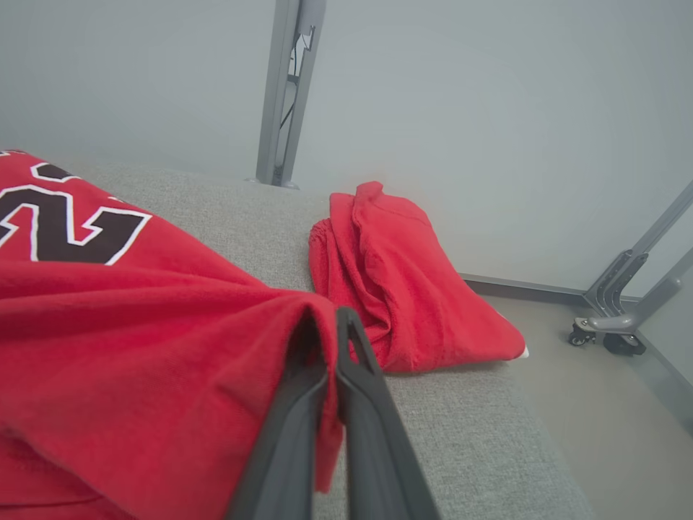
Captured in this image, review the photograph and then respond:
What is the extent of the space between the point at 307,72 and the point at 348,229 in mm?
448

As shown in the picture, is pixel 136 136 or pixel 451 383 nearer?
pixel 451 383

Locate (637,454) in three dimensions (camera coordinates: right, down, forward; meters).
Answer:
(0.570, 0.379, 0.677)

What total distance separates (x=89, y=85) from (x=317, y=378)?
68.6 cm

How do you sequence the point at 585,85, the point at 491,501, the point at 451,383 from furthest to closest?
1. the point at 585,85
2. the point at 451,383
3. the point at 491,501

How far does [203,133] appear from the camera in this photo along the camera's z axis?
626 millimetres

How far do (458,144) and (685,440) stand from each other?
800mm

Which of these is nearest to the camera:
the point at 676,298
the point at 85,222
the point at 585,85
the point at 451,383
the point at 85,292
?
the point at 85,292

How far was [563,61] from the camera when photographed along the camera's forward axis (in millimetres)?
669

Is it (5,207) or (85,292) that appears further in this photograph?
(5,207)

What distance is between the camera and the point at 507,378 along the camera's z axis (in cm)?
26.8

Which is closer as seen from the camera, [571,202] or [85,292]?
[85,292]

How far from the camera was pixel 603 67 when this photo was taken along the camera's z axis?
27.04 inches

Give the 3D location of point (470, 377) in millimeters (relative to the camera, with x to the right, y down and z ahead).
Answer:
(87, 83, 250)

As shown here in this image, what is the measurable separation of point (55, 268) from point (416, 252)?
0.22m

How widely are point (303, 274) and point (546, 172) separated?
0.73 m

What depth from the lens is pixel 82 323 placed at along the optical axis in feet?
0.34

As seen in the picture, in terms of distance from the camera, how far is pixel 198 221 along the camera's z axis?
11.59 inches

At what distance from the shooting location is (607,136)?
2.543ft

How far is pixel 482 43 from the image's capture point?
63.2cm

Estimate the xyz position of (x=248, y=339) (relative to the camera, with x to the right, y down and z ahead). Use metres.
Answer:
(-0.028, 0.023, 0.099)

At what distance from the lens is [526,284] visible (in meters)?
1.00

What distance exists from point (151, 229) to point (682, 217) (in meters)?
1.19
